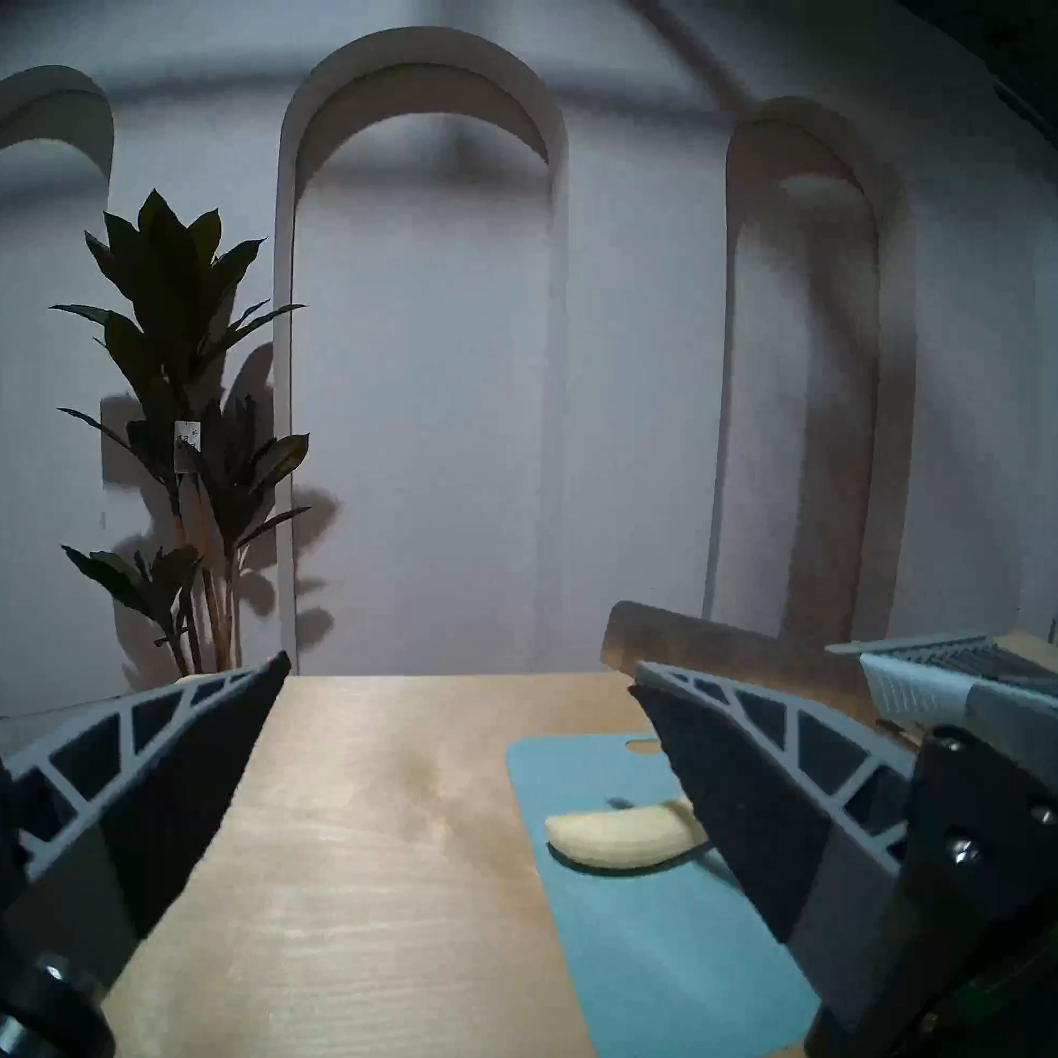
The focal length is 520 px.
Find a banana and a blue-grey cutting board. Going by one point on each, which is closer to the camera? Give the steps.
Banana: pixel (620, 839), depth ≈ 29.4 cm
Blue-grey cutting board: pixel (676, 968), depth ≈ 22.5 cm
Compare the depths: 22.5 < 29.4
Closer to the camera: blue-grey cutting board
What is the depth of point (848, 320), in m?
1.70
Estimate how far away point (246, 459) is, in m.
1.34
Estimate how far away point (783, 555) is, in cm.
181.2
